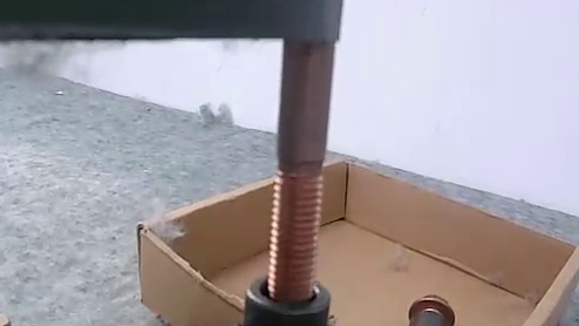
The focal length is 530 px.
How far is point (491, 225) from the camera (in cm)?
29.7
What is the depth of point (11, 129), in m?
0.496
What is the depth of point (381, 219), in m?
0.344
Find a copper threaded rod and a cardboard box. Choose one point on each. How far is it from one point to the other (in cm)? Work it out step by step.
Copper threaded rod: pixel (307, 61), depth ≈ 10.1 cm
Cardboard box: pixel (399, 243), depth ≈ 34.3 cm
Offset across the image ≈ 7.7 cm
Depth offset = 34.3 - 10.1 = 24.2 cm
Straight-line distance = sqrt(offset across the image^2 + depth offset^2) = sqrt(7.7^2 + 24.2^2) = 25.4 cm
